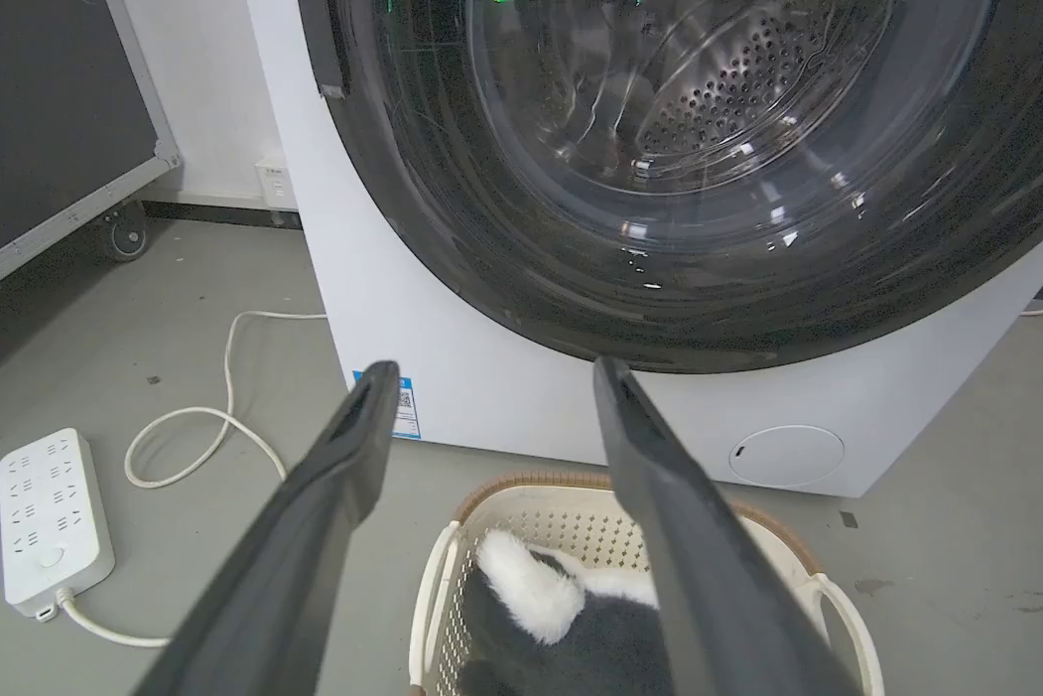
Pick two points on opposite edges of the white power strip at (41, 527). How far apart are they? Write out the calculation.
Real size ≈ 10.8 cm
Endpoints: (1, 537), (103, 514)
Size in pixels = √((103 − 1)² + (537 − 514)²) = 105 px
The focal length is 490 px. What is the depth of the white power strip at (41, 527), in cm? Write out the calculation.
Distance from the camera = focal length × real size ÷ size in pixels = 490 × 10.8 ÷ 105 = 50.4 cm
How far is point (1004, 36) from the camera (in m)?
0.245
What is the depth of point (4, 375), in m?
0.741
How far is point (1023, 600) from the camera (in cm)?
48.6
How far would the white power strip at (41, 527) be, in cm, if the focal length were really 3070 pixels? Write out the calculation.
Distance from the camera = focal length × real size ÷ size in pixels = 3070 × 10.8 ÷ 105 = 315.8 cm
